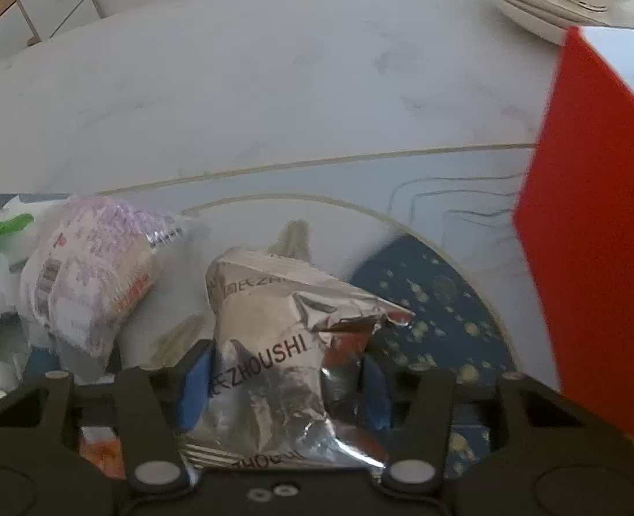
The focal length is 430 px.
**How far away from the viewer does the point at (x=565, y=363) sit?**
150 millimetres.

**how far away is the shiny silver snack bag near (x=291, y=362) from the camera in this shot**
118 millimetres.

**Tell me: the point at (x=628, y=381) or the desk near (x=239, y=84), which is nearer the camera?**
The point at (x=628, y=381).

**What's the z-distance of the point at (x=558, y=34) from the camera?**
244 millimetres.

